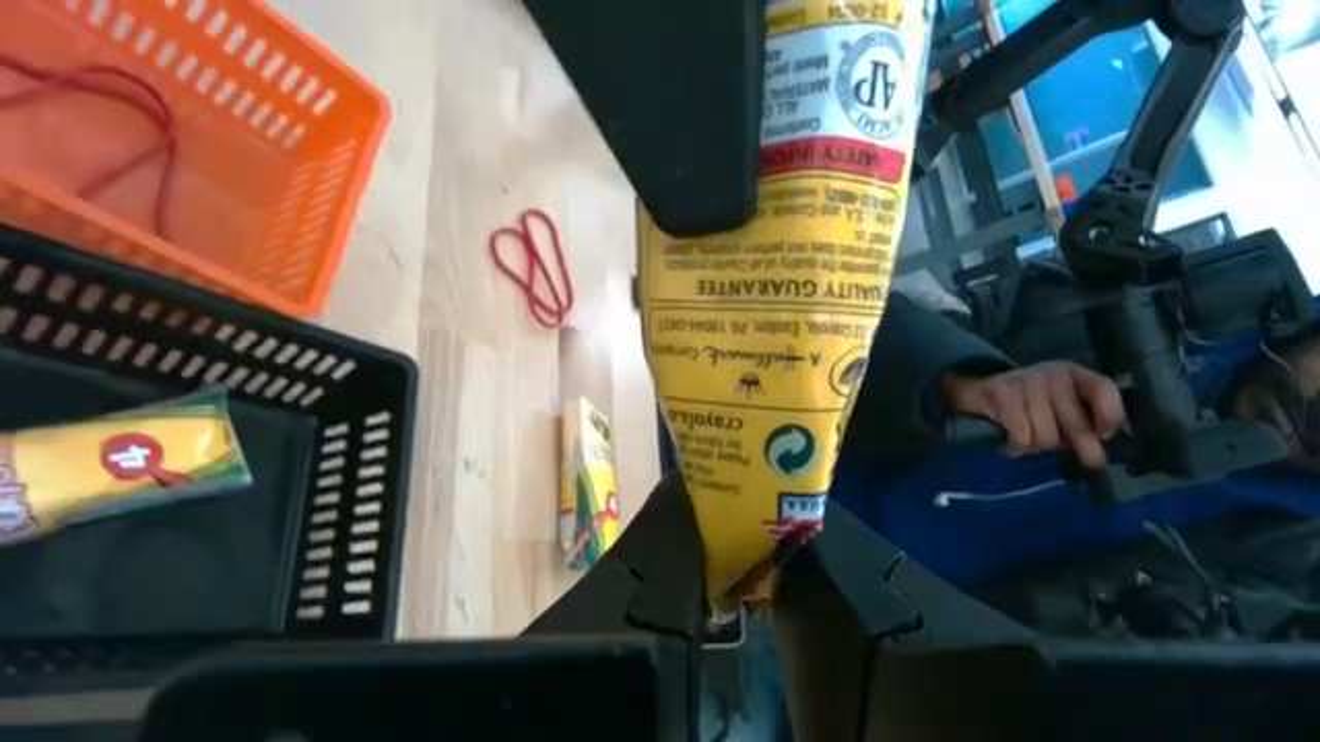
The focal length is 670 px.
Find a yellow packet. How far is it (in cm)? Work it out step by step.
Location: (764, 295)
Endpoints: (641, 275), (878, 320)
Apparent size = sqrt((878 - 641)^2 + (320 - 275)^2) = 241 px
Physical size ≈ 2.6 cm
Distance = focal length * physical size / apparent size = 670 * 2.6 / 241 = 7.2 cm
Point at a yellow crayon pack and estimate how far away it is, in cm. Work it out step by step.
Location: (588, 501)
Endpoints: (562, 483), (615, 483)
Apparent size = 615 - 562 = 53 px
Physical size ≈ 2.9 cm
Distance = focal length * physical size / apparent size = 670 * 2.9 / 53 = 36.7 cm
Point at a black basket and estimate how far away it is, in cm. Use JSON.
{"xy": [120, 339], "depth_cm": 21.0}
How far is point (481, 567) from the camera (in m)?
0.319
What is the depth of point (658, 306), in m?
0.073
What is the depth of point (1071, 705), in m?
0.036
